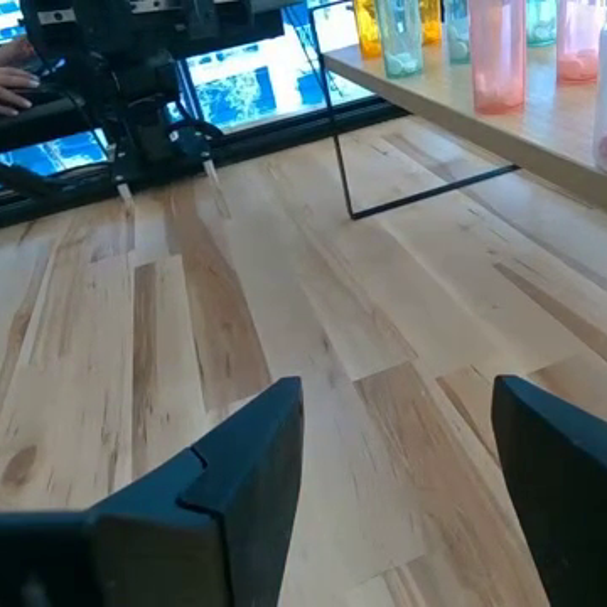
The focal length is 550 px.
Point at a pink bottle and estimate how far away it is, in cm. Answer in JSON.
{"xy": [491, 42], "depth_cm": 22.2}
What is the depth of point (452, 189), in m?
0.531
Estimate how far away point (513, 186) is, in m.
0.513
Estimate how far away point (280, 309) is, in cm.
40.8
